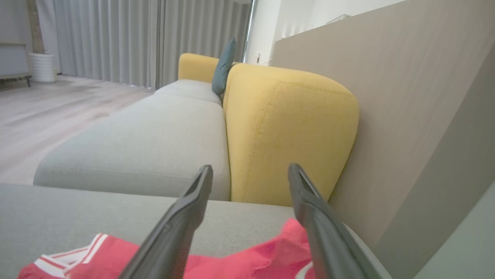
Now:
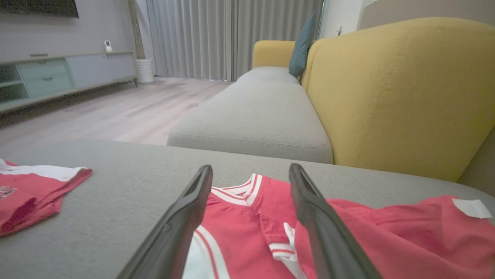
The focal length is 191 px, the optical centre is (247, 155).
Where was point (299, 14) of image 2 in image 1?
[227, 34]
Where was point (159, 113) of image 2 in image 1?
[54, 123]
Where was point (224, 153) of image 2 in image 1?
[91, 196]
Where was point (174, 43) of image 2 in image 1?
[86, 40]
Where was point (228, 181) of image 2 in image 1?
[73, 241]
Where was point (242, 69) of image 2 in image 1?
[168, 78]
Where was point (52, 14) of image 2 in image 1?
out of view
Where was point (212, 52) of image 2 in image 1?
[134, 56]
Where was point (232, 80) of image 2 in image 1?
[156, 88]
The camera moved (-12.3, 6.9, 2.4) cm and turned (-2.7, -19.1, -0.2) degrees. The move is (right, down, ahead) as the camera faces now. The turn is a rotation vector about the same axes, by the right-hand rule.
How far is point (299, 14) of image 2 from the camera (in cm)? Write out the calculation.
Match in image 1: (227, 34)
Lens distortion: small
Without the rotation = (227, 34) rotated by (2.7, 19.1, 0.2) degrees = (292, 18)
Shift in x = 292 - 299 = -7 px, too small to triangulate
Depth by eye ≈ 298.8 cm
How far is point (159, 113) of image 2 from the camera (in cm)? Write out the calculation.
Match in image 1: (54, 123)
Lens distortion: too large to triangulate
Depth by eye ≈ 182.1 cm
